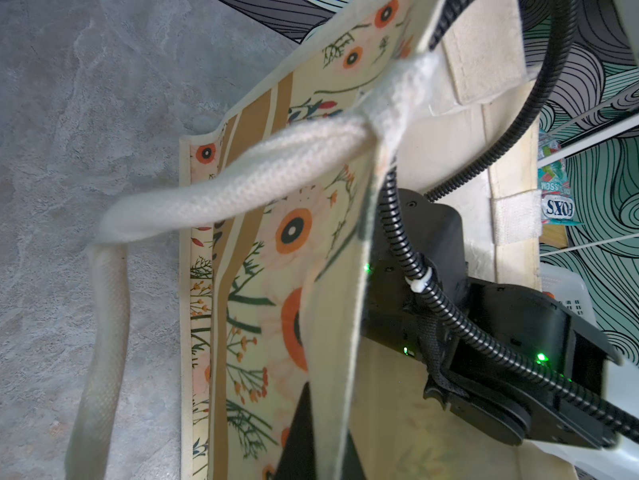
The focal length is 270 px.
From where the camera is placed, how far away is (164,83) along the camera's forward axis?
36.5cm

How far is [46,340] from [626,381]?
450 mm

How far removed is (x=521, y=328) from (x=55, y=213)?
42.3 centimetres

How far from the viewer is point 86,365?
0.259m

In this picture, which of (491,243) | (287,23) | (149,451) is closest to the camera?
(491,243)

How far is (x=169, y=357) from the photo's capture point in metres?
0.293

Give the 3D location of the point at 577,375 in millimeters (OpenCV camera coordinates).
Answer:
(151, 74, 158)

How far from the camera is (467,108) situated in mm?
189

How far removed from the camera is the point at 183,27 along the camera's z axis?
400 mm

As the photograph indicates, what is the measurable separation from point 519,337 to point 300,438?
15.5 cm

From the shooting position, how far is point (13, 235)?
25.7cm

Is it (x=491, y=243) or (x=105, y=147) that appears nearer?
(x=491, y=243)

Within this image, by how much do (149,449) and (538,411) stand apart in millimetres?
335

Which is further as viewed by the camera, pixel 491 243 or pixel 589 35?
pixel 589 35

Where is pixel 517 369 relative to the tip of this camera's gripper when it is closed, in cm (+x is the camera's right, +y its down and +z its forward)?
(10.2, 0.8, 4.2)

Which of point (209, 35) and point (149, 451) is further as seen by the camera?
point (209, 35)

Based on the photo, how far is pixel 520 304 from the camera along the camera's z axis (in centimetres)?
18.0

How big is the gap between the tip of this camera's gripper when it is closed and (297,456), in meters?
0.031

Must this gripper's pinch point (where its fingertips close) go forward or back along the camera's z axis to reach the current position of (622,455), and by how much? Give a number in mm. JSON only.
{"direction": "forward", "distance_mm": 41}

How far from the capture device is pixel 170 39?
1.262 ft

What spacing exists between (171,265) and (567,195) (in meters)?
0.575

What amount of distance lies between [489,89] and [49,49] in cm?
45.9

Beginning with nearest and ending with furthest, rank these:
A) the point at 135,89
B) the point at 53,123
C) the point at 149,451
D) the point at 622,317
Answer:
the point at 149,451 → the point at 53,123 → the point at 135,89 → the point at 622,317

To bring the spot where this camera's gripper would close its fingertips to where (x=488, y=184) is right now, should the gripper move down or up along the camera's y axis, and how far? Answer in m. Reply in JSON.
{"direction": "up", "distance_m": 0.094}

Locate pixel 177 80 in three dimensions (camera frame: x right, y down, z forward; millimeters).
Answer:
(-198, -208, 376)

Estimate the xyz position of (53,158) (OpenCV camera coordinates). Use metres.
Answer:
(-0.290, -0.083, 0.287)

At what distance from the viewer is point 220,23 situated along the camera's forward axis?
1.419 ft
